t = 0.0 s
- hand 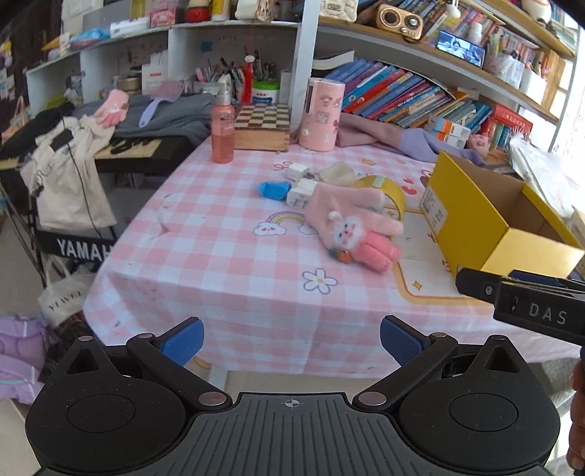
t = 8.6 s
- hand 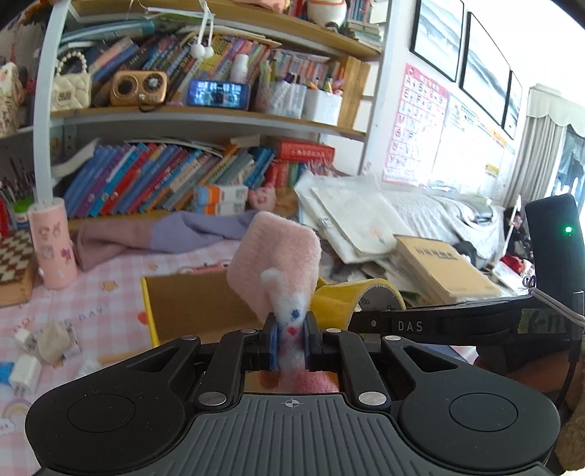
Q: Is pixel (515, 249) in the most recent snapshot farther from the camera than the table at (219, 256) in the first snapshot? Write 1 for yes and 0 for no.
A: 1
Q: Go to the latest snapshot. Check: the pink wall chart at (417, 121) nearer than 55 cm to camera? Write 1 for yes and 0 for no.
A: 0
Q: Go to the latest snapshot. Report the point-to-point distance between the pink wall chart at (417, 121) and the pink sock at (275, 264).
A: 154.1 cm
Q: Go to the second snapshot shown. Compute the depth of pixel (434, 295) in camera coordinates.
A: 50.1 cm
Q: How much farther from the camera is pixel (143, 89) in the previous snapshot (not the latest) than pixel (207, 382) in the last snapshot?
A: 64.3 cm
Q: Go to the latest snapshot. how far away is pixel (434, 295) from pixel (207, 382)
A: 53.9 cm
